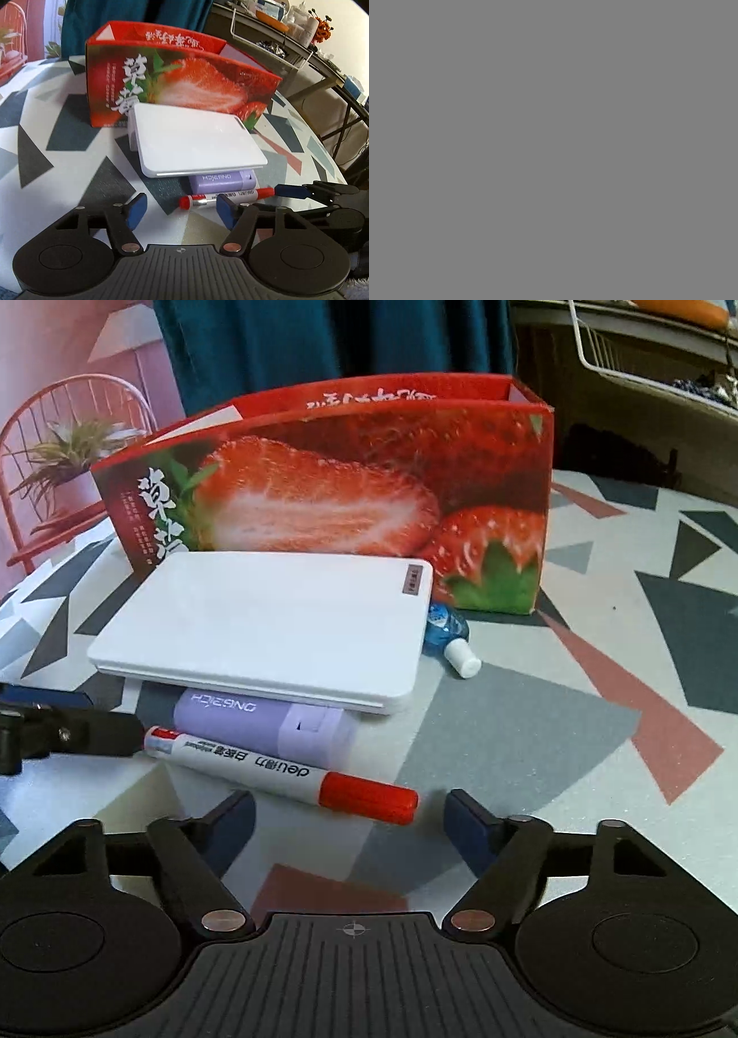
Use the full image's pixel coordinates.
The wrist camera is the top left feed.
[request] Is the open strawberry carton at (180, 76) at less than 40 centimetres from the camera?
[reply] yes
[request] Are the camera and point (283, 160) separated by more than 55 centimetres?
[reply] no
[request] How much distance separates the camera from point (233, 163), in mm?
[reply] 201 millimetres
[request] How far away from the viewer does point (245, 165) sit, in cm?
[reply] 20.8 centimetres
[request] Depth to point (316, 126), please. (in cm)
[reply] 114.6 centimetres
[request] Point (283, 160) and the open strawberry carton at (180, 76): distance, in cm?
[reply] 25.5 centimetres
